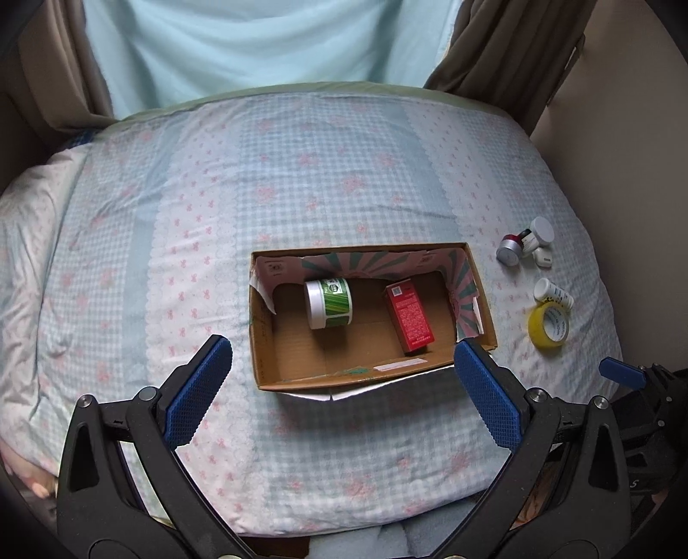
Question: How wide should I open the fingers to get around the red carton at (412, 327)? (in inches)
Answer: A grasp on the red carton at (412, 327) requires a jaw opening of about 1.9 inches.

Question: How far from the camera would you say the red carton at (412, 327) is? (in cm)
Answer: In this image, the depth of the red carton at (412, 327) is roughly 36.9 centimeters.

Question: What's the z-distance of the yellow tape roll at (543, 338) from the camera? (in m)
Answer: The depth of the yellow tape roll at (543, 338) is 0.391 meters.

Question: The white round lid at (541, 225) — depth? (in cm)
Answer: The white round lid at (541, 225) appears at a camera distance of 48.6 centimeters.

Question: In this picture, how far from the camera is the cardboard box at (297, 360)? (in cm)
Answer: Seen from the camera, the cardboard box at (297, 360) lies at a depth of 36.6 centimeters.

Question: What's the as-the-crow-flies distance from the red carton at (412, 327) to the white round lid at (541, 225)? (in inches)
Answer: The straight-line distance between the red carton at (412, 327) and the white round lid at (541, 225) is 16.4 inches.

